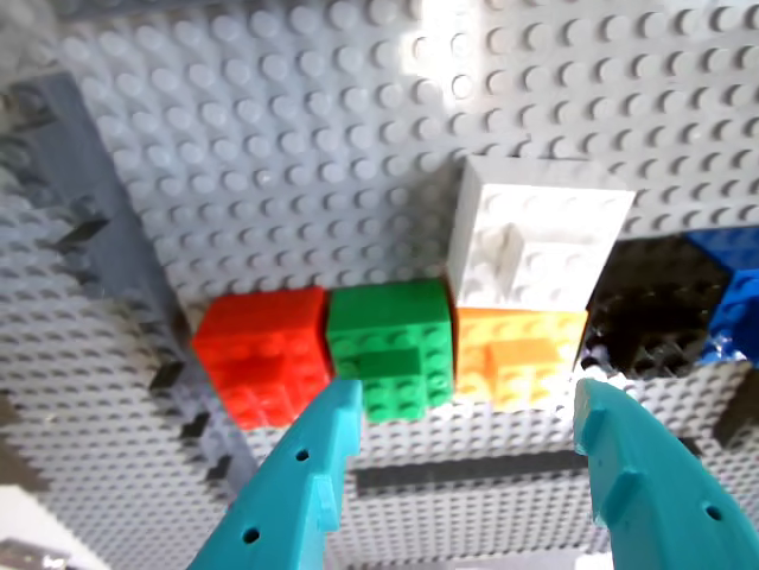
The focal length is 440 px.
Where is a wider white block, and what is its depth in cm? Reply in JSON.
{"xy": [539, 222], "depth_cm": 9.0}
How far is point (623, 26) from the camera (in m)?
0.088
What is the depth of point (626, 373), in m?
0.111
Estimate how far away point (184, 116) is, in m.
0.096
